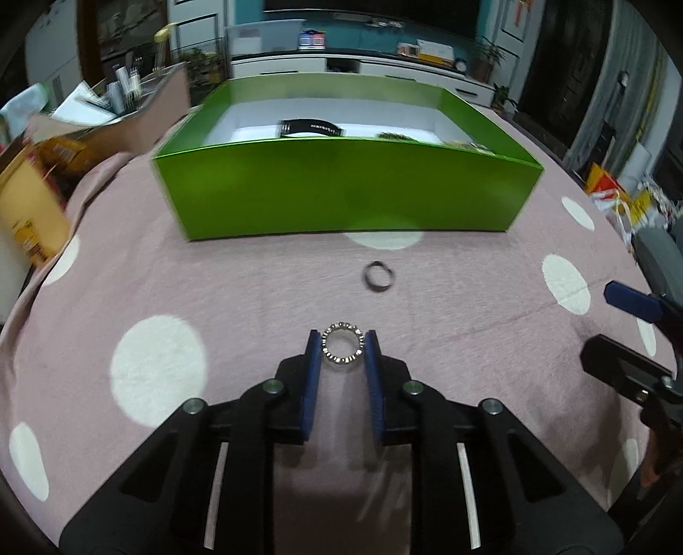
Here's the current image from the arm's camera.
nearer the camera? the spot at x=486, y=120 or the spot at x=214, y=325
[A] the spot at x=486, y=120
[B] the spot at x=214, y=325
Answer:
[B]
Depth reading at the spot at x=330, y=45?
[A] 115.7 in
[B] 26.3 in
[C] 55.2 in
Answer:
[C]
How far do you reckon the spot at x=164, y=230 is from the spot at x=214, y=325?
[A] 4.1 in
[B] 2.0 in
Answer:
[A]
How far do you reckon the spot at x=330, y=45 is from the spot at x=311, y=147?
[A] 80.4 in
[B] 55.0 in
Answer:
[A]
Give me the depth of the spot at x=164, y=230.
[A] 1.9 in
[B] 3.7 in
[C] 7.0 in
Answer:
[C]
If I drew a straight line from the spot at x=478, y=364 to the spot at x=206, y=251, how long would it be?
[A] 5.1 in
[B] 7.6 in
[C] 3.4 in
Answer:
[B]
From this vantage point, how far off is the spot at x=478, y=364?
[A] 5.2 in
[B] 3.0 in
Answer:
[A]
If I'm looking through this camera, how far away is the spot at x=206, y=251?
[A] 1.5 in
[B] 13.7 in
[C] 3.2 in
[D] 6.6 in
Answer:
[D]
